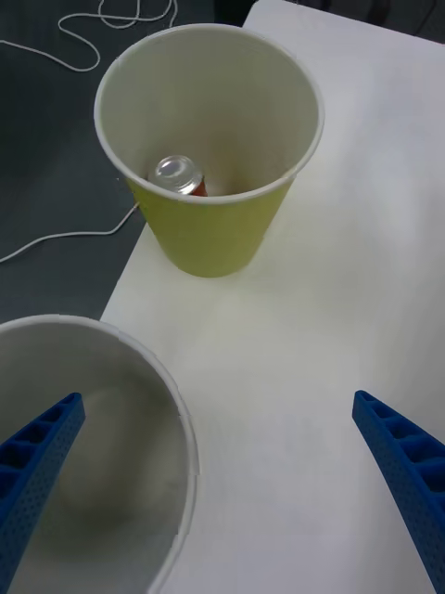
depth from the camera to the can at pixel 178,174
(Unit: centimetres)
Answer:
Maybe 37.1 centimetres.
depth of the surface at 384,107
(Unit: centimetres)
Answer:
Maybe 64.9 centimetres.
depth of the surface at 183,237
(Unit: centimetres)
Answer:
Maybe 38.4 centimetres.
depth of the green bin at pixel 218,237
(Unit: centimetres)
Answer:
Maybe 37.5 centimetres.
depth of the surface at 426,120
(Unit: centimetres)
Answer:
Maybe 64.1 centimetres.
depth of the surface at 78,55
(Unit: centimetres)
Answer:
Maybe 175.5 centimetres.
